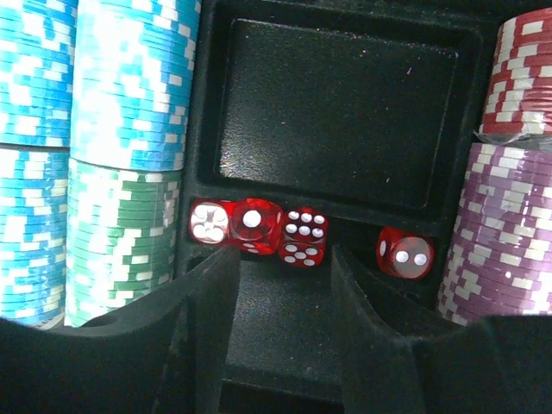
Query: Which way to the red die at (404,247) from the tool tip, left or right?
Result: It's right for the red die at (404,247).
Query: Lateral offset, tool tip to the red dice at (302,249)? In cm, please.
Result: Roughly 0.8 cm to the right.
